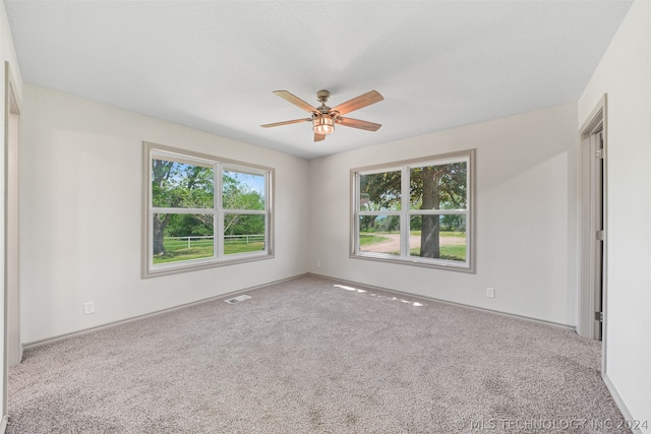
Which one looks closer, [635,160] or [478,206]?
[635,160]

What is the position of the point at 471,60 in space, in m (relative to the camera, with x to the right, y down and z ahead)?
(1.11, -1.19, 2.04)

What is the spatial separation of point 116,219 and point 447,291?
13.5 feet

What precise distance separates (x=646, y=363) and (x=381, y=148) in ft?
11.7

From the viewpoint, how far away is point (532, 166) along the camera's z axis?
3.03m

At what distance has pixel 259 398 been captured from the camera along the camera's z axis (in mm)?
1738

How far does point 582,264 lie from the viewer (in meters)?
2.66

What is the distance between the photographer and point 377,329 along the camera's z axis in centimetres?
281

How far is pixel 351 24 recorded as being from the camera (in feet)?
5.47

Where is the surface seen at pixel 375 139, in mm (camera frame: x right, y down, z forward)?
(770, -1182, 4102)

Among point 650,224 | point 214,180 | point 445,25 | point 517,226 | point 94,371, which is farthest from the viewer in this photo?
point 214,180

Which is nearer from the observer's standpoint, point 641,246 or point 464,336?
point 641,246

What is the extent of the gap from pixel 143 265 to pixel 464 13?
3766 mm

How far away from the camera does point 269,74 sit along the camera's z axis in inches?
88.2

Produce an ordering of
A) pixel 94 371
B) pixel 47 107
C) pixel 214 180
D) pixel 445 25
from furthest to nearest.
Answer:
pixel 214 180, pixel 47 107, pixel 94 371, pixel 445 25

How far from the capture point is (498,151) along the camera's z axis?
10.7ft

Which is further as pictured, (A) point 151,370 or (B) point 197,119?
(B) point 197,119

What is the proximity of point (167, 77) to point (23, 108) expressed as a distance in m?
1.33

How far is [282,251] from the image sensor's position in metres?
4.88

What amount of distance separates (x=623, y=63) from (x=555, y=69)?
0.54 metres

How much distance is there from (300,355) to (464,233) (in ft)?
8.76

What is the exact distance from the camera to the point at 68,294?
262cm

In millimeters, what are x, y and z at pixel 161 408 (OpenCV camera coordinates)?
(-1007, 1172, 1644)
